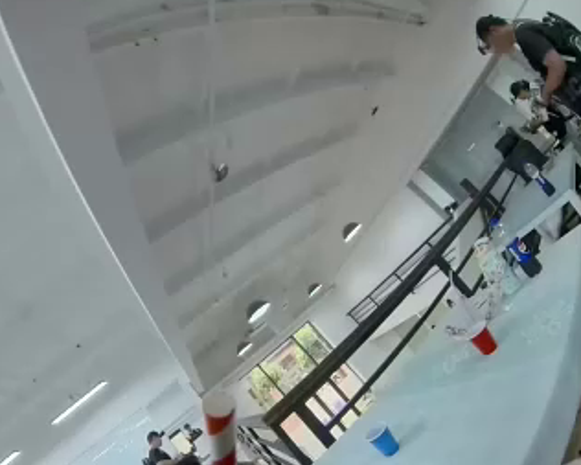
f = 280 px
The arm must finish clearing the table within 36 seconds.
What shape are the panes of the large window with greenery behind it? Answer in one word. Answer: Rectangular
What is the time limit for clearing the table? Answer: The time limit for clearing the table is 36 seconds.
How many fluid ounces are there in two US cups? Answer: 16 US fluid ounces
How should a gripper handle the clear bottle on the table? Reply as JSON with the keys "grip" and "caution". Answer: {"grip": "hold it gently around the middle", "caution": "avoid squeezing hard and keep it upright"}
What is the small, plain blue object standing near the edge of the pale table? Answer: It is a blue cup.
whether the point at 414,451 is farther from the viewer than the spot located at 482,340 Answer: No
